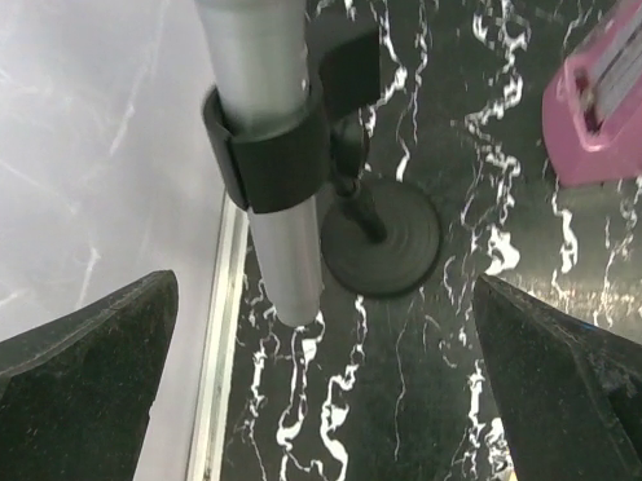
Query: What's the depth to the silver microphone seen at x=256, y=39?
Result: 0.152 metres
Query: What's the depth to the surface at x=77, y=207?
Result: 0.358 metres
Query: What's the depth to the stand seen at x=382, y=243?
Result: 0.443 metres
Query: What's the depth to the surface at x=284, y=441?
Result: 0.447 metres
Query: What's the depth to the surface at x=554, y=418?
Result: 0.095 metres
